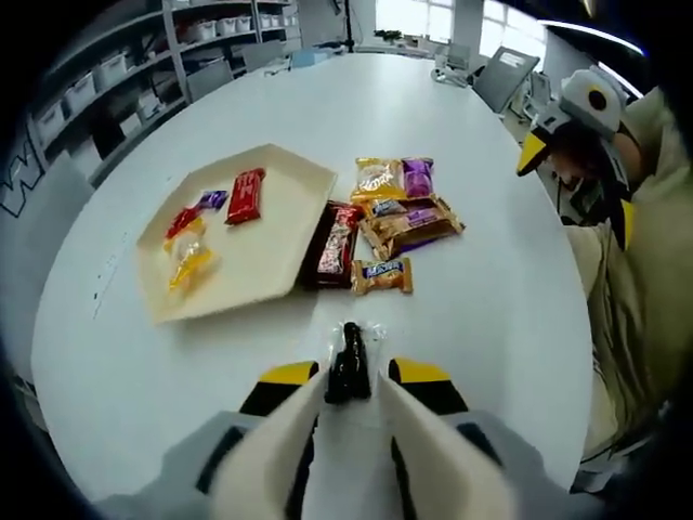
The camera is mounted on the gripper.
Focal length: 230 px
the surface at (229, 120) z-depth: 15.3 in
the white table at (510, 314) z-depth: 5.7 in
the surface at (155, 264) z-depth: 6.5 in
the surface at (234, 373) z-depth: 5.1 in
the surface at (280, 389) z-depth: 3.0 in
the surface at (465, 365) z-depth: 5.1 in
